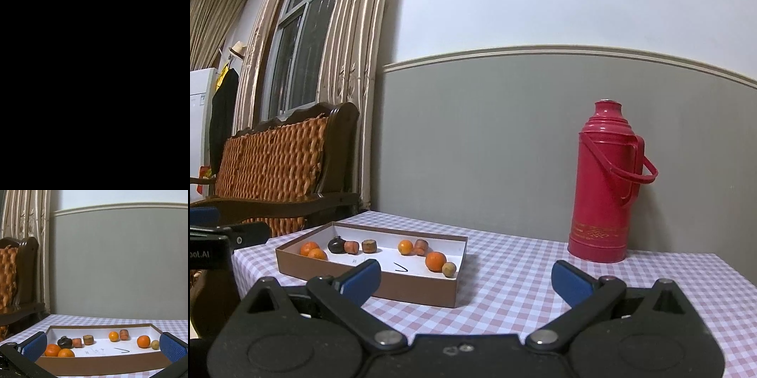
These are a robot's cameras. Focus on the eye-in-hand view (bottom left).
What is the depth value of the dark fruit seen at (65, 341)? I'd say 44.9 cm.
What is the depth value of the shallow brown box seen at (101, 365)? I'd say 32.2 cm.
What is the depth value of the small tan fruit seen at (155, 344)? I'd say 43.2 cm.
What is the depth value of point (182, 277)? I'd say 73.3 cm.
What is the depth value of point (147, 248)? I'd say 77.5 cm.
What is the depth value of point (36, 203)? I'd say 85.0 cm.
